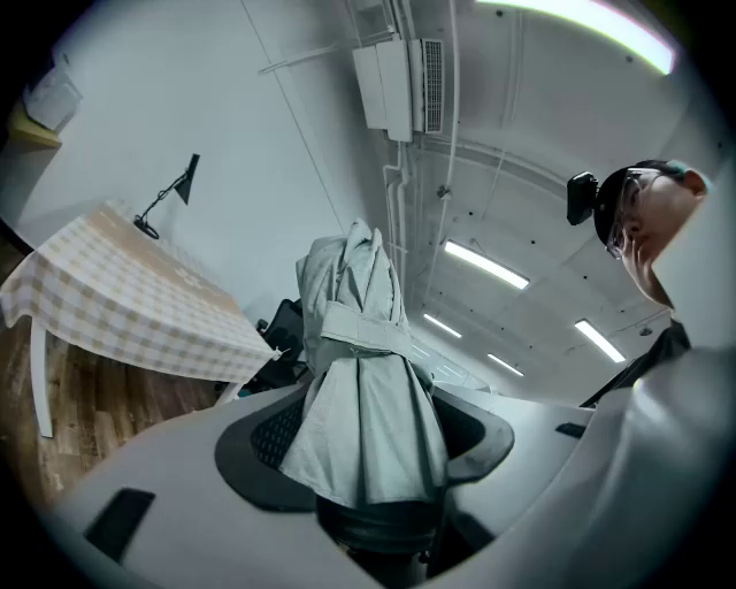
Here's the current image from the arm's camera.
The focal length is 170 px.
I'd like to know which is nearer the camera: pixel <331, 135> or pixel <392, 171>. Answer: pixel <331, 135>
Camera distance of pixel <311, 208>? In m, please. Round it. Answer: 1.7
Pick the nearer of pixel <269, 253> and pixel <421, 275>. Answer: pixel <269, 253>
